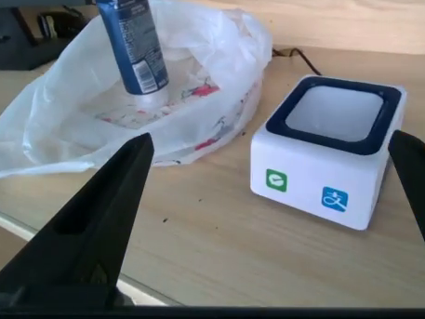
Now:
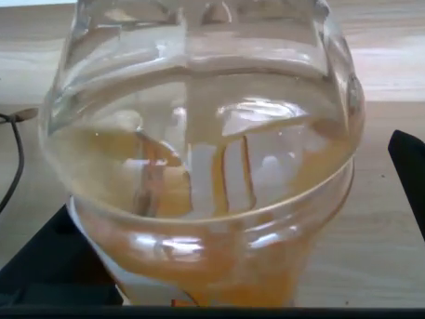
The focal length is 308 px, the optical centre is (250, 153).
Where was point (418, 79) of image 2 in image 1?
out of view
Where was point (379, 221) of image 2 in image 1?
out of view
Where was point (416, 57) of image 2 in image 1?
out of view
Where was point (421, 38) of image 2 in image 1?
out of view
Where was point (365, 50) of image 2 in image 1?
out of view
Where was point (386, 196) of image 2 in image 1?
out of view
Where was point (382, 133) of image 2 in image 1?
out of view
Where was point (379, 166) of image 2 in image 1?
out of view
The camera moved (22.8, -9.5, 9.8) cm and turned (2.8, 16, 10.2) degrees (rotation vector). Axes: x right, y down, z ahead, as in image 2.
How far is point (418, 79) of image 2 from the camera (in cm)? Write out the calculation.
Match in image 1: out of view, so can't triangulate
Depth: about 38.8 cm
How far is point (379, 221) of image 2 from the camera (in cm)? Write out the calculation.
Match in image 1: out of view, so can't triangulate
Depth: about 24.7 cm
